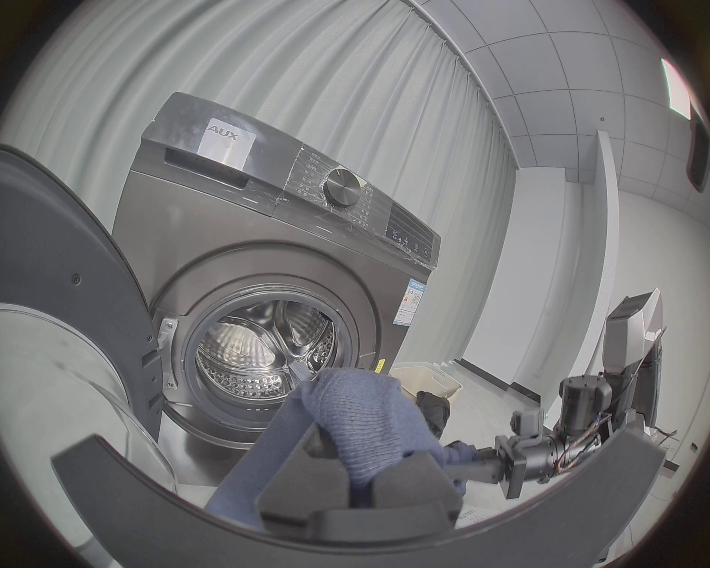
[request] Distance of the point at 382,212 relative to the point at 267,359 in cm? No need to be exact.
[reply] approximately 58cm
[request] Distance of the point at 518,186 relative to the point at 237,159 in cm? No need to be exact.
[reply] approximately 314cm
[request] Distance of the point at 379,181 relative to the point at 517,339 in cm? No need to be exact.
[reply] approximately 222cm
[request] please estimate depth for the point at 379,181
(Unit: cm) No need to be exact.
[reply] approximately 95cm
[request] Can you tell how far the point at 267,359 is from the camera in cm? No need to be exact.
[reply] approximately 60cm
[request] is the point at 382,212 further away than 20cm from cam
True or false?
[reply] true
